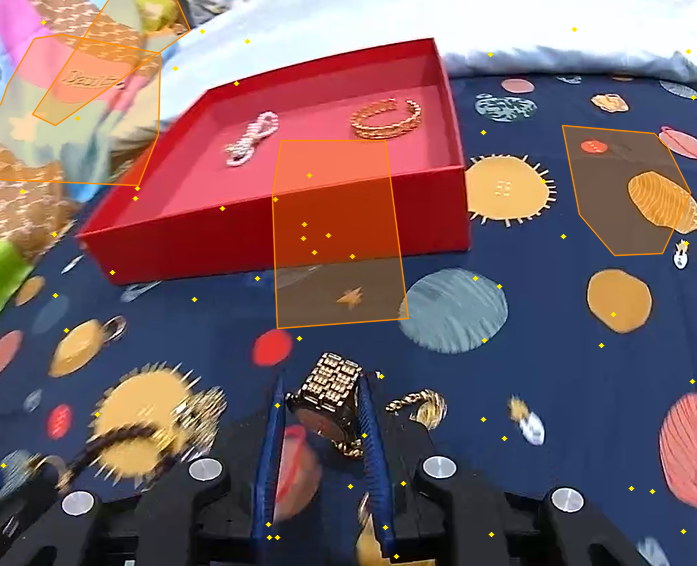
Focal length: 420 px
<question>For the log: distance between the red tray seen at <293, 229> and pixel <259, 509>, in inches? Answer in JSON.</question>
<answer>{"answer_in": 6.3}</answer>
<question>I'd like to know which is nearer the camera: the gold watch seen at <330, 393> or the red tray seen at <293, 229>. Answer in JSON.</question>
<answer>{"answer": "gold watch"}</answer>
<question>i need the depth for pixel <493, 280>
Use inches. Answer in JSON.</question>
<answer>{"answer_in": 7.6}</answer>
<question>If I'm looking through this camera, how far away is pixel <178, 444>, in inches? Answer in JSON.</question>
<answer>{"answer_in": 6.8}</answer>
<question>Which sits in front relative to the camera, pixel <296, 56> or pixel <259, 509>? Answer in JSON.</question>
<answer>{"answer": "pixel <259, 509>"}</answer>
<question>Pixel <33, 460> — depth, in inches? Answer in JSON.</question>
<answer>{"answer_in": 7.1}</answer>
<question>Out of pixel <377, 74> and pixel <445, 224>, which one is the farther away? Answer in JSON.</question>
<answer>{"answer": "pixel <377, 74>"}</answer>
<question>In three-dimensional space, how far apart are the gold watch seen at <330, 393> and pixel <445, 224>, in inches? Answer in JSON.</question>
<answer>{"answer_in": 4.4}</answer>
